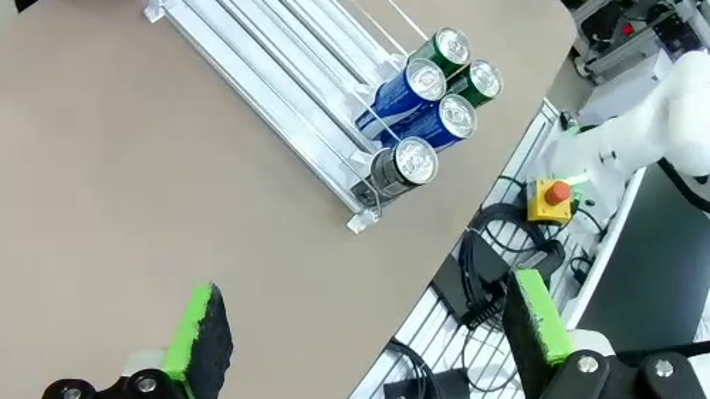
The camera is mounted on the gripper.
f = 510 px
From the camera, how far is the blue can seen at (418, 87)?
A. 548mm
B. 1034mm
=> A.
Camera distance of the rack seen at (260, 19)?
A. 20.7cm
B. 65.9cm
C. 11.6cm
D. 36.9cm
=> B.
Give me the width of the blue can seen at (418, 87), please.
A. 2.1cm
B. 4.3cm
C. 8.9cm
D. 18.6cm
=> B.
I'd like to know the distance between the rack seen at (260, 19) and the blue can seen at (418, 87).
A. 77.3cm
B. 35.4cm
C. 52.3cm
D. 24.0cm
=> D.
